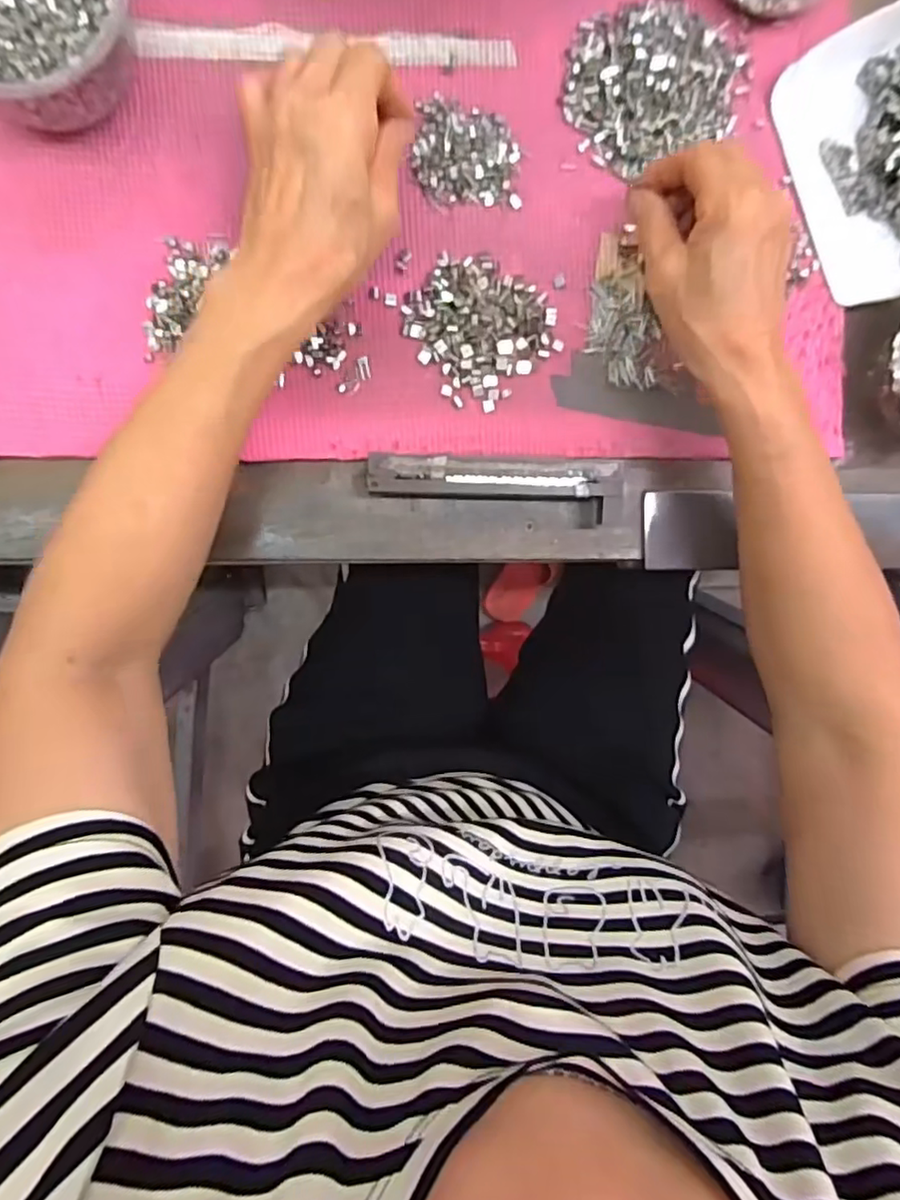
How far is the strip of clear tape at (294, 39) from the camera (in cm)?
36.1
